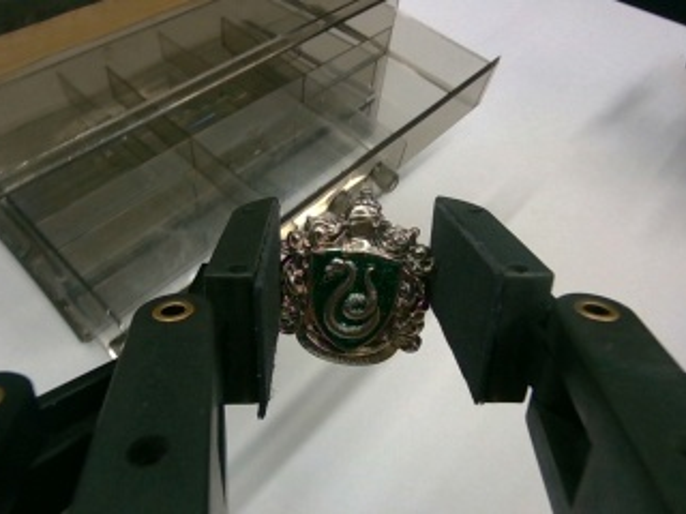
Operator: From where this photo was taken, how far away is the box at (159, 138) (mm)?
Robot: ~194 mm
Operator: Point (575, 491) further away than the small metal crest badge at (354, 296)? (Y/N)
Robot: N
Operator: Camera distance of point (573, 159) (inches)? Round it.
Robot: ~14 in
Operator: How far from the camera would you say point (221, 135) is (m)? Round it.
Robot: ~0.22 m
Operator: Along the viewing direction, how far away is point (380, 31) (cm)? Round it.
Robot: ~27 cm
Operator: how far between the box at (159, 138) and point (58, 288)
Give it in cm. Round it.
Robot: ~8 cm
